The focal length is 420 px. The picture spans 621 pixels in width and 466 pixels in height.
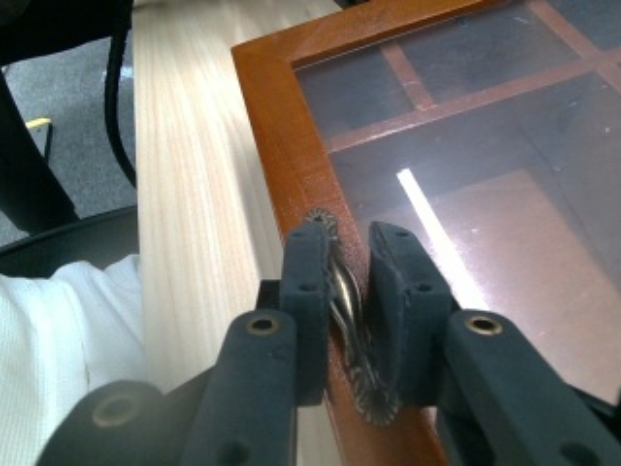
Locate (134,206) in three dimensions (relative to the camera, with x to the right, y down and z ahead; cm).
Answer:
(-16.8, -2.5, 40.4)

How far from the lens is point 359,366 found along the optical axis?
0.09 meters

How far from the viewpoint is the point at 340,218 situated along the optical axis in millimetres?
134

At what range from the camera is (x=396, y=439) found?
0.09 metres

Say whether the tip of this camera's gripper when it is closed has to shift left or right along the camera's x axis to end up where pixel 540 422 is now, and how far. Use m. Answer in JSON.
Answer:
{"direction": "right", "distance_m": 0.019}

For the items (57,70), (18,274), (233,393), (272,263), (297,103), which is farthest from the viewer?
(57,70)

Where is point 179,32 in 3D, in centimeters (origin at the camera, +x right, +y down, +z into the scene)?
(-9.5, -14.7, 30.6)

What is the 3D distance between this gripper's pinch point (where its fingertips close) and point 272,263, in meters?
0.09

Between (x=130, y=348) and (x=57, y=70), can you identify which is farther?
(x=57, y=70)

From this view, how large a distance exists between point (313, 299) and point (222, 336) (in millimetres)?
117

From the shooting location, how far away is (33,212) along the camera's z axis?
42.1 cm

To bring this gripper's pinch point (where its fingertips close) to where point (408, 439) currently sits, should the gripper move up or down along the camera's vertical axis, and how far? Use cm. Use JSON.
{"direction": "down", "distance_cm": 3.5}

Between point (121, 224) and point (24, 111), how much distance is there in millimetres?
1327

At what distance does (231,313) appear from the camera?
0.19 metres

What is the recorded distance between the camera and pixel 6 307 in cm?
25.0

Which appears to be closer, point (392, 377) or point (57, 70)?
point (392, 377)

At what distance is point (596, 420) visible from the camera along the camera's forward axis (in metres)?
0.05

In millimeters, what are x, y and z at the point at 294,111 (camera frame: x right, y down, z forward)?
(-7, -49, 170)

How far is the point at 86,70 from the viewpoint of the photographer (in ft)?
4.77

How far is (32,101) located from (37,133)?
0.650 ft

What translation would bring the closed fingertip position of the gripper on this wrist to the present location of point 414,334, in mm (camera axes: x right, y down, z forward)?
(10, 12, -35)

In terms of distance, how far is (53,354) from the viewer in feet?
0.82

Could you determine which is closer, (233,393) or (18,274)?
(233,393)

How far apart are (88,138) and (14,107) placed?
102.7 centimetres

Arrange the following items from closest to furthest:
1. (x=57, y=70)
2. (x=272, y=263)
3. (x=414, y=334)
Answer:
(x=414, y=334) → (x=272, y=263) → (x=57, y=70)

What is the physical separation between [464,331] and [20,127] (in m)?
0.41

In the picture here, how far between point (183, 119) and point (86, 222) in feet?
0.69
